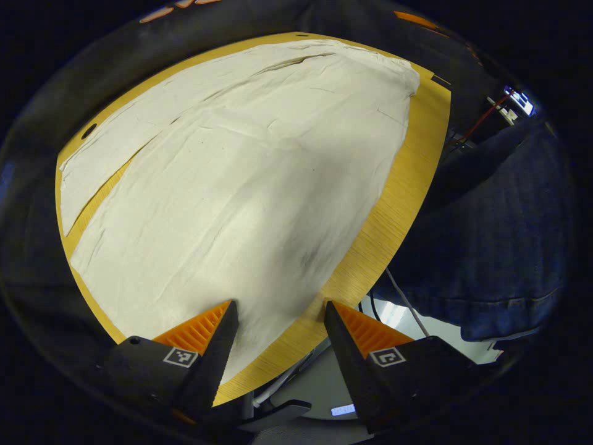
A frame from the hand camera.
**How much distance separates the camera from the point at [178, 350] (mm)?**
roughly 58 mm

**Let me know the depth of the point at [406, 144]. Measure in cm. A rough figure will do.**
roughly 18 cm

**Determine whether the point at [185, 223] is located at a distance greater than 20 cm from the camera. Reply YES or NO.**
NO

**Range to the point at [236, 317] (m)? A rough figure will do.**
roughly 0.12 m

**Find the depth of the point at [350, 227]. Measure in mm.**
roughly 154 mm

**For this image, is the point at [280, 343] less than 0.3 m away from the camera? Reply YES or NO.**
YES

